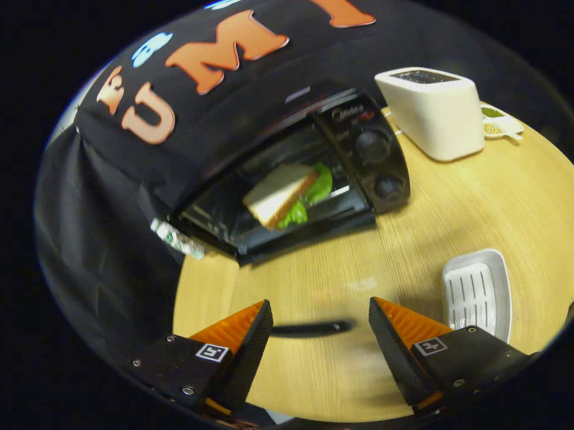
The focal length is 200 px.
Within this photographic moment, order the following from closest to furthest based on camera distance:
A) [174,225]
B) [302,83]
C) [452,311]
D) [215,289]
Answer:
[452,311], [174,225], [215,289], [302,83]

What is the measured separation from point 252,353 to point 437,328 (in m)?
0.105

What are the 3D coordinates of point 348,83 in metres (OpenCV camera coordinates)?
(0.169, -0.472, 0.452)

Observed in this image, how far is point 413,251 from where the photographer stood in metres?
0.198

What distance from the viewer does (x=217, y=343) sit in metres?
0.078

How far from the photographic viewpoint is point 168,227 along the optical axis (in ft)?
1.453

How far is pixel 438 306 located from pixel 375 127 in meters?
0.218

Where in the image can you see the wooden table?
[494, 197]

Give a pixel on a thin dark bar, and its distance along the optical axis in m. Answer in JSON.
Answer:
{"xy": [311, 327], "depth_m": 0.214}

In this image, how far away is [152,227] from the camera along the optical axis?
0.428 metres

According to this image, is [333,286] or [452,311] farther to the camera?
[333,286]

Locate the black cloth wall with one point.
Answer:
[106, 197]

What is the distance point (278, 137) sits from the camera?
166mm

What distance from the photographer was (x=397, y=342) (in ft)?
0.212

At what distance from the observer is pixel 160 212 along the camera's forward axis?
0.906 meters

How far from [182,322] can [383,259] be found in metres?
0.562

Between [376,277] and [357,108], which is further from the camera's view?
[376,277]

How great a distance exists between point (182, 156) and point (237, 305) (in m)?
0.748

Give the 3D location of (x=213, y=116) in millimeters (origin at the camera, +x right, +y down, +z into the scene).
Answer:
(-279, -406, 586)

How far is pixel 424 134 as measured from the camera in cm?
22.8
